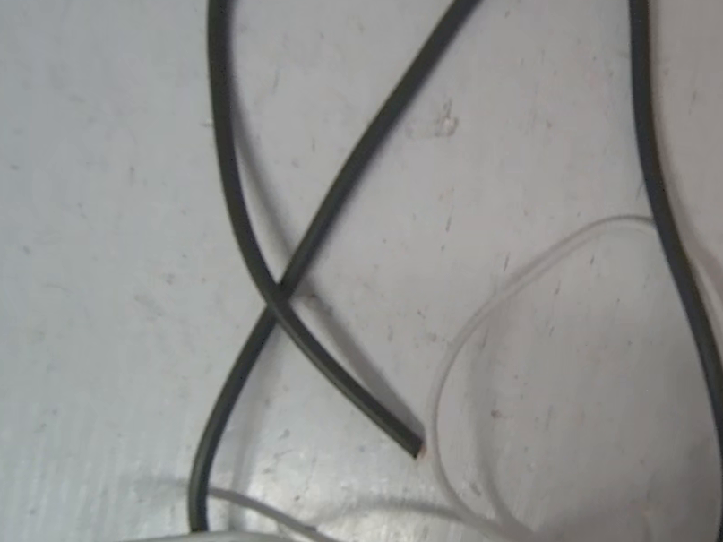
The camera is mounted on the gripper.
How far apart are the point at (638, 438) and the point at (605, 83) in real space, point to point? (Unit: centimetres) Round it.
6cm
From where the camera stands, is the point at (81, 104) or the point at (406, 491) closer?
the point at (406, 491)
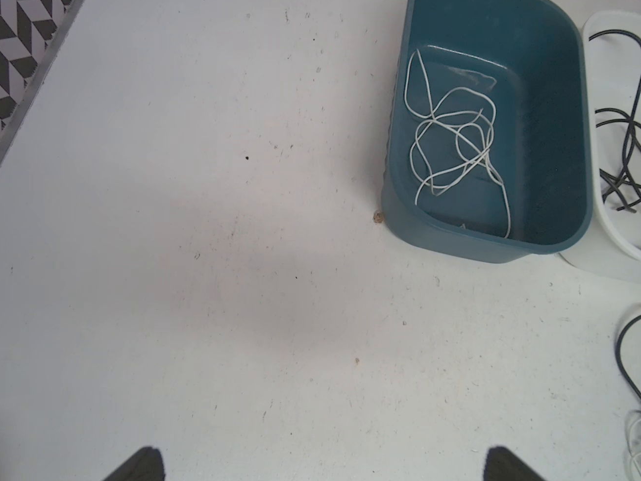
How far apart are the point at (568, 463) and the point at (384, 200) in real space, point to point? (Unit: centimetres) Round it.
25cm
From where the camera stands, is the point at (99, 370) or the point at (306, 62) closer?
the point at (99, 370)
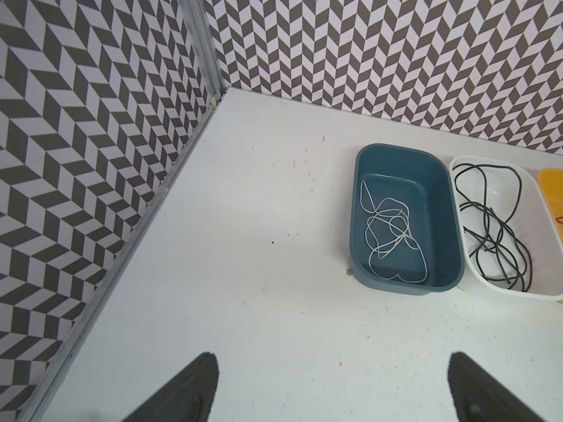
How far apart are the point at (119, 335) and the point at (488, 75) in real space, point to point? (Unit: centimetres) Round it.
79cm
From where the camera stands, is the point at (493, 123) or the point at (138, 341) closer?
the point at (138, 341)
